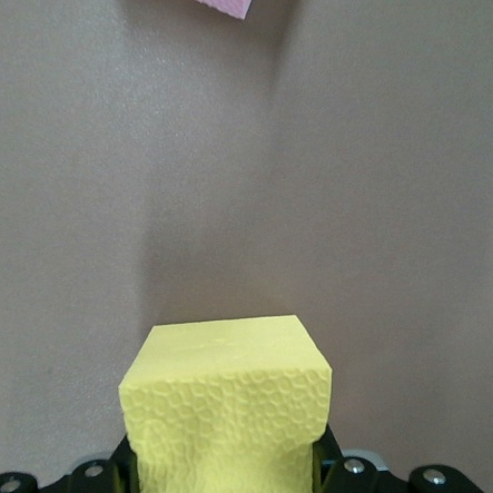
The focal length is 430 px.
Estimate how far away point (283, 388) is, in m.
0.119
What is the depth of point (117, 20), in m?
0.169
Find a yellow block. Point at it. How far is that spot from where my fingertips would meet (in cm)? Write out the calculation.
Where the fingertips would meet: pixel (232, 425), depth ≈ 16.4 cm
Yellow block: pixel (225, 400), depth ≈ 11.8 cm
Ahead = object depth − fingertip depth = 11.8 − 16.4 = -4.6 cm
Right of the fingertips ≈ 0.1 cm
Down from the fingertips ≈ -2.4 cm
Distance = √(ahead² + right² + down²) = √((-4.6)² + 0.1² + (-2.4)²) = 5.2 cm
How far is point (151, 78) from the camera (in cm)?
17.2
